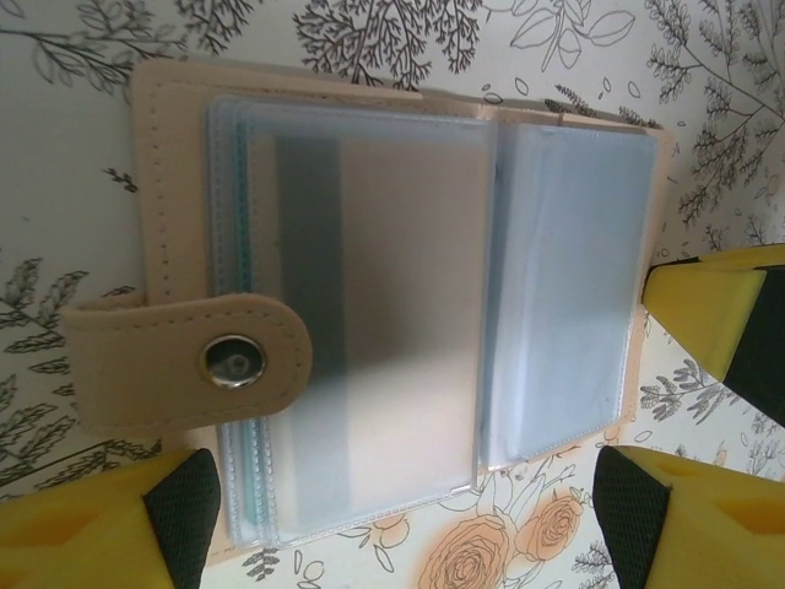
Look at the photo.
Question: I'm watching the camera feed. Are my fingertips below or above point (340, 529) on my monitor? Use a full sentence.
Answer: The fingertips appear above point (340, 529) in the image.

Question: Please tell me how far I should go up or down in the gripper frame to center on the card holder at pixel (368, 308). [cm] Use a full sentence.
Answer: The TCP, moving up or down in the gripper's own frame to center on the card holder at pixel (368, 308), needs to go 2.2 cm up.

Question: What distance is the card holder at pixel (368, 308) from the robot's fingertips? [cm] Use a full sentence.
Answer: Right now, the card holder at pixel (368, 308) is 3.5 cm from the gripper tips.

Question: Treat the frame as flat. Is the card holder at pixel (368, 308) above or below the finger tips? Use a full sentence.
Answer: In the frame, the card holder at pixel (368, 308) is above the finger tips.

